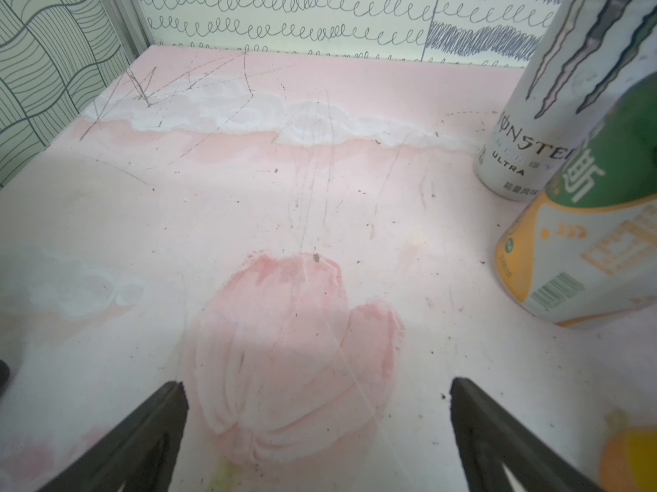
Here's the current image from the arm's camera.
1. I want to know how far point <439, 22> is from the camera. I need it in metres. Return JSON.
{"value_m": 0.339}
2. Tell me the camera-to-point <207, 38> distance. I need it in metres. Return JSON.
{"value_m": 0.374}
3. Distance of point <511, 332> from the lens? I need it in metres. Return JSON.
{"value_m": 0.160}
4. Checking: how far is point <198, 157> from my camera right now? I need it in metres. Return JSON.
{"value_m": 0.232}
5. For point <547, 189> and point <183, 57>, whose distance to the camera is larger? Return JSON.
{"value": "point <183, 57>"}
